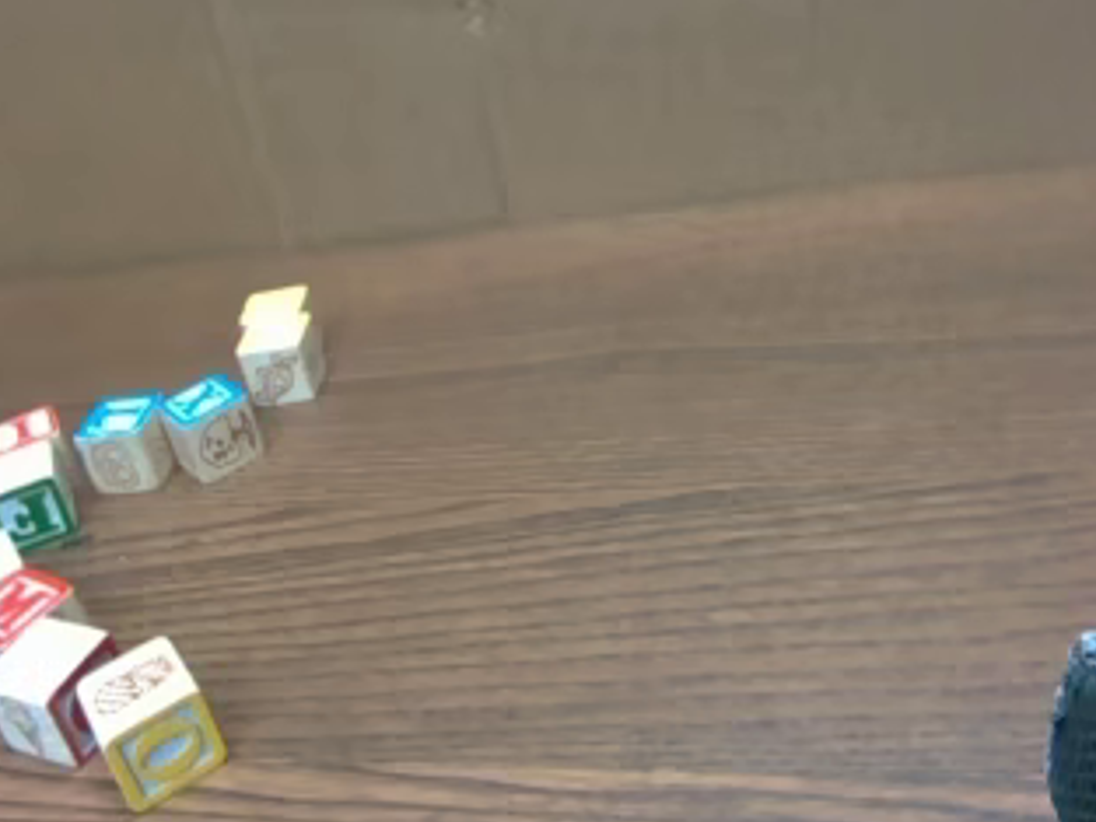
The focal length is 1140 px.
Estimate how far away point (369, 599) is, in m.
0.389
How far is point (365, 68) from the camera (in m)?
0.630
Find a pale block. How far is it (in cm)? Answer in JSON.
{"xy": [215, 438], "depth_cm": 47.0}
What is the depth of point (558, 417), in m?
0.465
